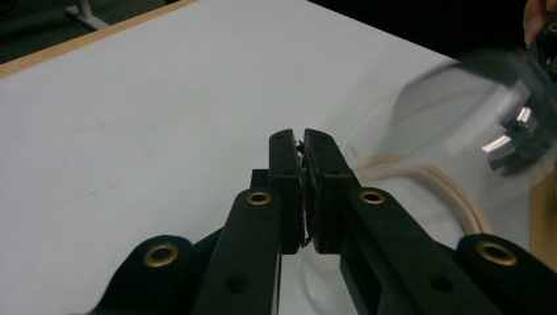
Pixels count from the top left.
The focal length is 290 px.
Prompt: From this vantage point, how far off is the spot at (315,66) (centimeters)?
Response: Approx. 38.6 centimeters

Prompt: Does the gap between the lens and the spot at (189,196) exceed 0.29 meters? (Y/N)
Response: N

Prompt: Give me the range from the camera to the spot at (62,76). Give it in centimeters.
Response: Approx. 29.4 centimeters

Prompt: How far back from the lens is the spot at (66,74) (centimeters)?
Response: Approx. 29.8 centimeters

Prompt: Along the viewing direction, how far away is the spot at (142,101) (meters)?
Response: Approx. 0.290 meters

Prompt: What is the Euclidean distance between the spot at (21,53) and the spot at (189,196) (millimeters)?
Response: Approx. 1363 millimeters

